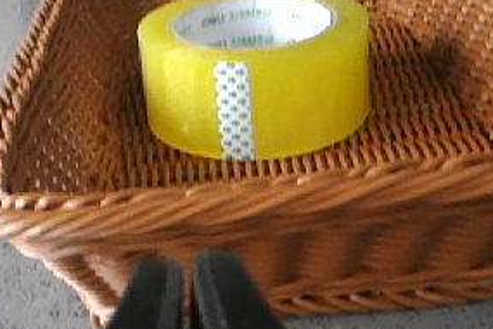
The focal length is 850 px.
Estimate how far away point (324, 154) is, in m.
0.39
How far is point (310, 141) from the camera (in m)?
0.39
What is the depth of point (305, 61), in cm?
36.8
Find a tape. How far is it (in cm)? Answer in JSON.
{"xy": [255, 70], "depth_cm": 36.6}
